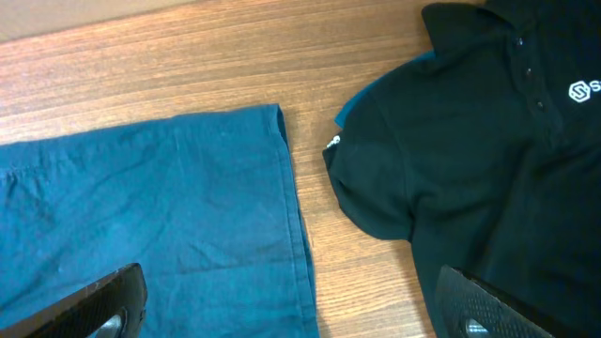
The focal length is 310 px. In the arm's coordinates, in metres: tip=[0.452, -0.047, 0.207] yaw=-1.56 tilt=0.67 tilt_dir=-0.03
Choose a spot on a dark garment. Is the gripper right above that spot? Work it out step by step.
Dark garment: at (163, 193)
Going straight down, the gripper lands at: (291, 253)
Offset right in the image ~ -0.133 m
Offset up in the image ~ 0.058 m
Image right, in the arm's axes = (cos(yaw), sin(yaw)) = (cos(-1.56), sin(-1.56)) = (0.011, -1.000)
Image up, in the arm's axes = (-sin(yaw), cos(yaw)) = (1.000, 0.011)
Move = offset right * image right + offset up * image up = -0.133 * (0.011, -1.000) + 0.058 * (1.000, 0.011) = (0.057, 0.134) m
New position = tip + move = (0.452, -0.047) + (0.057, 0.134) = (0.509, 0.087) m
Length of the move = sqrt(0.057**2 + 0.134**2) = 0.146 m
Lined up (within 0.02 m)? 0.146 >= 0.02, so no
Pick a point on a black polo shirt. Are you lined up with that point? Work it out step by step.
Black polo shirt: at (464, 158)
Going straight down, the gripper lands at: (291, 253)
Offset right in the image ~ 0.172 m
Offset up in the image ~ 0.095 m
Image right, in the arm's axes = (cos(yaw), sin(yaw)) = (cos(-1.56), sin(-1.56)) = (0.011, -1.000)
Image up, in the arm's axes = (-sin(yaw), cos(yaw)) = (1.000, 0.011)
Move = offset right * image right + offset up * image up = 0.172 * (0.011, -1.000) + 0.095 * (1.000, 0.011) = (0.097, -0.171) m
New position = tip + move = (0.452, -0.047) + (0.097, -0.171) = (0.549, -0.218) m
Length of the move = sqrt(0.097**2 + (-0.171)**2) = 0.197 m
Lined up (within 0.02 m)? 0.197 >= 0.02, so no
